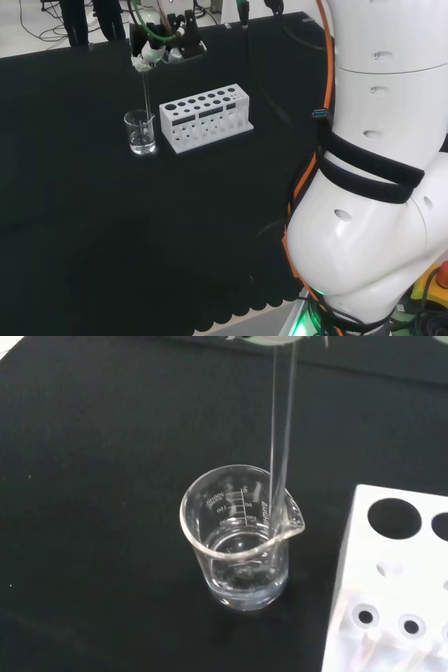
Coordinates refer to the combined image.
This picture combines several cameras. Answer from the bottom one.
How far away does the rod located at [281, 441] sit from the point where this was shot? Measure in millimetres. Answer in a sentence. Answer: Measured from the camera, the rod located at [281, 441] is 406 millimetres away.
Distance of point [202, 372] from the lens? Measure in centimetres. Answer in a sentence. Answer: The estimated depth of point [202, 372] from the camera is 47.7 centimetres.
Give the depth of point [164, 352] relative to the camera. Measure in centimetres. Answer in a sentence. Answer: The estimated depth of point [164, 352] from the camera is 50.5 centimetres.
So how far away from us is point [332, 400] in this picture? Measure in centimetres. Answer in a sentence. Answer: The camera is separated from point [332, 400] by 43.2 centimetres.
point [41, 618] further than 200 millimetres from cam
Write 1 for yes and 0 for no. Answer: 1
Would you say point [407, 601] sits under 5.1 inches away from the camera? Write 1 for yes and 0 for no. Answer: 0
